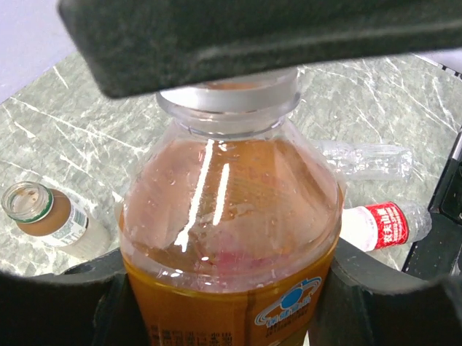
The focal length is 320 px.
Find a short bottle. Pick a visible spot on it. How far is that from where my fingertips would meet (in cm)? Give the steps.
Where the fingertips would meet: pixel (249, 213), depth ≈ 14.9 cm
Short bottle: pixel (384, 225), depth ≈ 43.5 cm
Forward = object depth − fingertip depth = 43.5 − 14.9 = 28.6 cm
Right of the fingertips ≈ 17.5 cm
Down from the fingertips ≈ 5.0 cm
Distance = √(forward² + right² + down²) = √(28.6² + 17.5² + 5.0²) = 33.9 cm
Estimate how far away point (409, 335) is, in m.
0.046
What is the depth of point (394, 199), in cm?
52.1
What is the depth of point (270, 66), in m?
0.040
